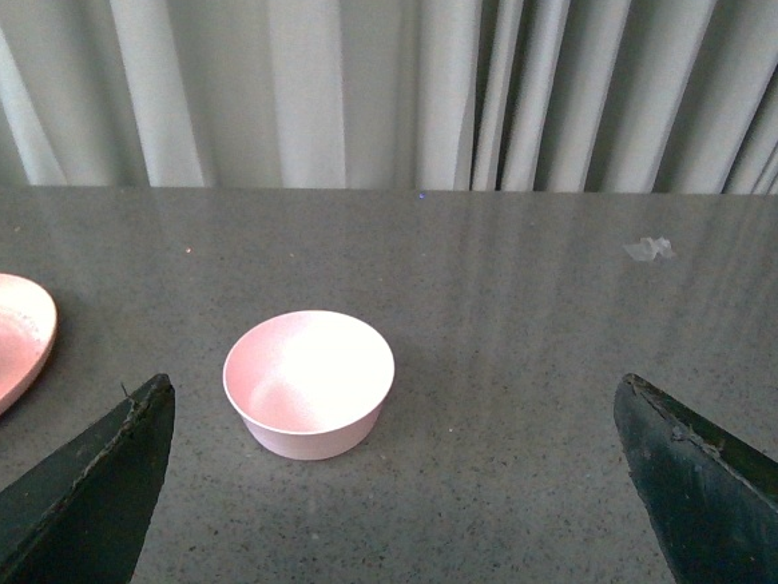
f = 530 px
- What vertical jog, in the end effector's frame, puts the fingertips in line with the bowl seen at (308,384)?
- down: 22.1cm
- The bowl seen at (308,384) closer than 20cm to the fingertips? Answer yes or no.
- no
